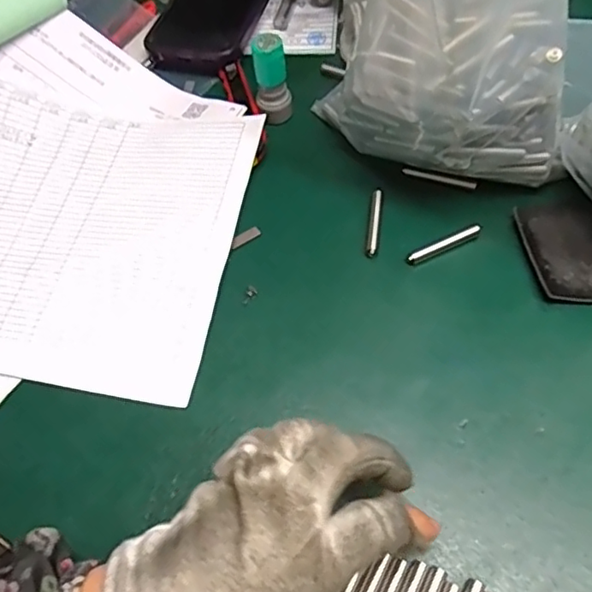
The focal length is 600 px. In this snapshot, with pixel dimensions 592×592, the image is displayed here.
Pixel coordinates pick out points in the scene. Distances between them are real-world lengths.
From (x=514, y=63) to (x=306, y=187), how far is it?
0.478 ft

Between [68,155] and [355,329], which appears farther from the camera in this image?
[68,155]

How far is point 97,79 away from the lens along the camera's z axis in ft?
1.467

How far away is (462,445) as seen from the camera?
30.6cm

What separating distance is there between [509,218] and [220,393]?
0.205 meters

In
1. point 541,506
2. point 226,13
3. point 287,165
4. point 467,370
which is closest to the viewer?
point 541,506

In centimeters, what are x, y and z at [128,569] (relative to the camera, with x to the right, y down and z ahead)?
(-6.5, 10.7, 23.5)

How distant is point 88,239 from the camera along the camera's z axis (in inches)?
15.34

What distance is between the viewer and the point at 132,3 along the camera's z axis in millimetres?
515

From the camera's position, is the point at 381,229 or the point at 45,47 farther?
the point at 45,47

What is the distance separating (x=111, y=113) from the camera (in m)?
0.444

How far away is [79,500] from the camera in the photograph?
0.306 meters

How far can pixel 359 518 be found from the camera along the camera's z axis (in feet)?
0.763

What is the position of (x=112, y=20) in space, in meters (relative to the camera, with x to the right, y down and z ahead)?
(-0.153, -0.230, 0.500)

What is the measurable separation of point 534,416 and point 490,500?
0.051 meters

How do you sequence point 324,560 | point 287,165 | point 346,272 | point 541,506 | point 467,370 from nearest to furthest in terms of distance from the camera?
point 324,560, point 541,506, point 467,370, point 346,272, point 287,165

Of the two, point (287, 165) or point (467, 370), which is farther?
point (287, 165)

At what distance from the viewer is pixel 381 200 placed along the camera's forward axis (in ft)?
1.267

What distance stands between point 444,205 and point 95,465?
256 mm

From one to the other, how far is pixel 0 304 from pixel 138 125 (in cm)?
16.4

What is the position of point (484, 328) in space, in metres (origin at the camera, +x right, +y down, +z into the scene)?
(0.107, 0.018, 0.340)

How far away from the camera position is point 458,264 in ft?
1.187

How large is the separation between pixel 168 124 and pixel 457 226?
0.723ft
